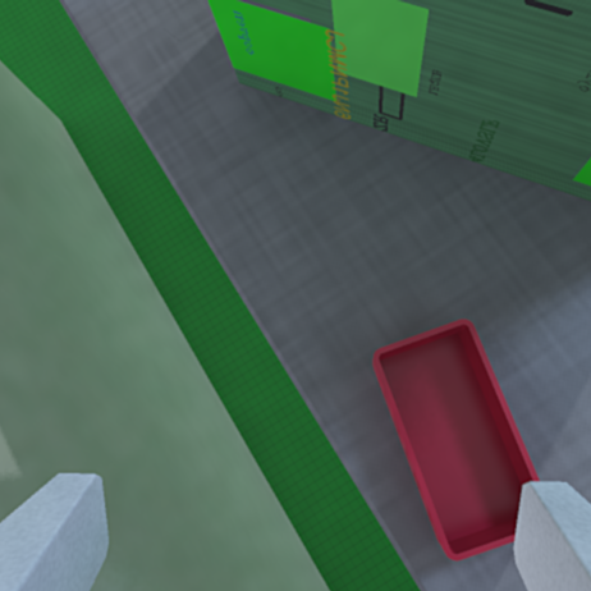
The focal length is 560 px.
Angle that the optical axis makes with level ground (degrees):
75
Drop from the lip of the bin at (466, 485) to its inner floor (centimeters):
2.0
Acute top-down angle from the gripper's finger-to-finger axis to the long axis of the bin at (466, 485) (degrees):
70
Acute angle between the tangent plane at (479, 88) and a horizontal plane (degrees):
90
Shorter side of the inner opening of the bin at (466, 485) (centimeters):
3.3
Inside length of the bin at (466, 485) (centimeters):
6.9
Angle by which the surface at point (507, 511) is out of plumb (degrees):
90
